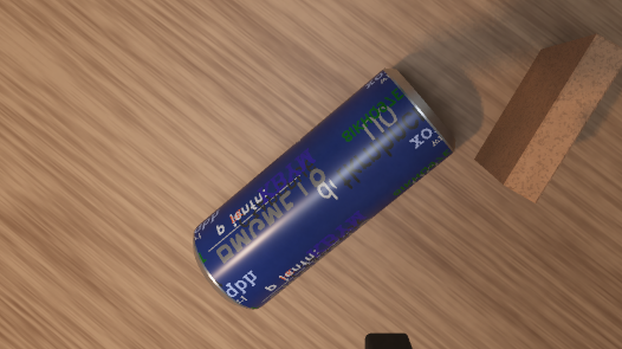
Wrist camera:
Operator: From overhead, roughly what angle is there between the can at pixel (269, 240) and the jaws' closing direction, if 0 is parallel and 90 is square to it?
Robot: 41 deg
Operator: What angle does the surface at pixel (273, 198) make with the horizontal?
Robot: 29 deg
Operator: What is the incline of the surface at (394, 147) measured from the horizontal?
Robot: 10 deg
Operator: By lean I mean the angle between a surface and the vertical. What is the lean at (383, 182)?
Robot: 56 deg
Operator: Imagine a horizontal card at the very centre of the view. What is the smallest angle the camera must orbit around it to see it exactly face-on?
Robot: 12 deg
